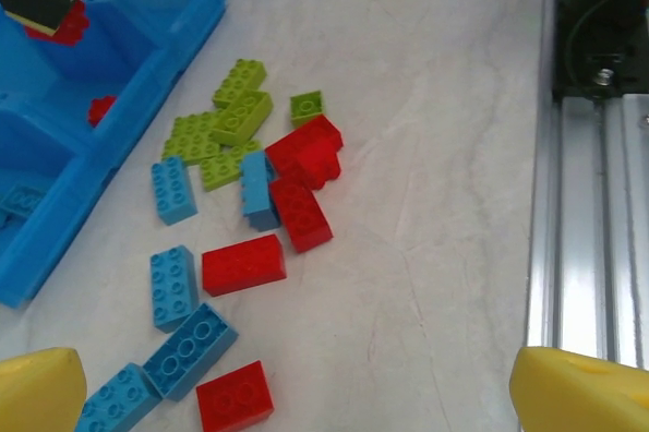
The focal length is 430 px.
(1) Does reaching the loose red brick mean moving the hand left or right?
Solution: Left.
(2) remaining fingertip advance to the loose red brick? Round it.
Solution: 0.13 meters.
